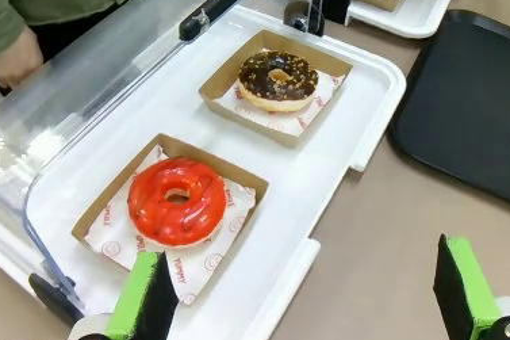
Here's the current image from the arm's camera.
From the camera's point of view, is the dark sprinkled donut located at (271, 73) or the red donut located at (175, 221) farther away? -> the dark sprinkled donut
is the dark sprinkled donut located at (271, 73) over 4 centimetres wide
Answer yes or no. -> yes
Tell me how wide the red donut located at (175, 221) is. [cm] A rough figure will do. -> 9 centimetres
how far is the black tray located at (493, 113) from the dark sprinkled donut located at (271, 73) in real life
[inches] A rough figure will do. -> 12 inches
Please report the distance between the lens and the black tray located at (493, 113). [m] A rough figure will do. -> 0.59 metres
